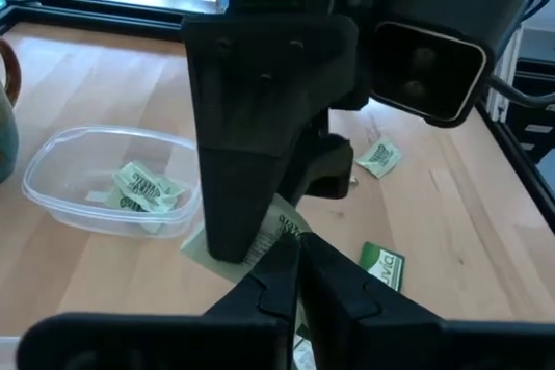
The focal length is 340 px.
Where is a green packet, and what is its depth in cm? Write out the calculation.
Position in the image: (381, 157)
Endpoints: (370, 149), (390, 169)
Size in pixels = sqrt((390 - 370)^2 + (169 - 149)^2) = 28 px
Actual size ≈ 3.4 cm
Depth = focal length * actual size / size in pixels = 340 * 3.4 / 28 = 41.3 cm
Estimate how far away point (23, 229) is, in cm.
29.1
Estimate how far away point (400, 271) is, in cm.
30.4
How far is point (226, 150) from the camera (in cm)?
11.1
